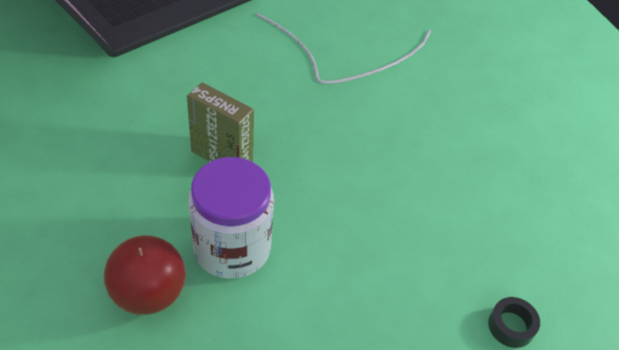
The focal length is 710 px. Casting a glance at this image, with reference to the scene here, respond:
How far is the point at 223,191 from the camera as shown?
0.673m

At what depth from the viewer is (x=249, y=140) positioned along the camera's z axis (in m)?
0.797

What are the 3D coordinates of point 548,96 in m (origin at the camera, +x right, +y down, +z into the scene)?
(0.323, -0.106, 0.954)

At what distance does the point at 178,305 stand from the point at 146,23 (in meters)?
0.430

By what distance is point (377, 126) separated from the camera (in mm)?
893

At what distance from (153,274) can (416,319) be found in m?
0.270

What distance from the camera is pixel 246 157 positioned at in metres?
0.811

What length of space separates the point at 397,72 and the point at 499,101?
0.464 ft

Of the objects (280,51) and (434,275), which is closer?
(434,275)

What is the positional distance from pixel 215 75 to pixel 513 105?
1.300 ft

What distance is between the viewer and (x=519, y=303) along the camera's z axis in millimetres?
723

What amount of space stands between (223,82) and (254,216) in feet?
1.011

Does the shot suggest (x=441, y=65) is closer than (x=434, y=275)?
No

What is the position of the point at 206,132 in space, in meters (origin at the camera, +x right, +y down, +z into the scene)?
(-0.116, -0.047, 0.797)

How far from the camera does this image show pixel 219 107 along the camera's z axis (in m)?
0.763

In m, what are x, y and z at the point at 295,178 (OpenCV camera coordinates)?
(-0.017, 0.004, 0.830)

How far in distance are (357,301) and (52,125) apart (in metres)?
0.423

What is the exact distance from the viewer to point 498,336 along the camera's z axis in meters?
0.710

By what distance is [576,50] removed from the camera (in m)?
1.021

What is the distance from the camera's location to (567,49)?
1021mm
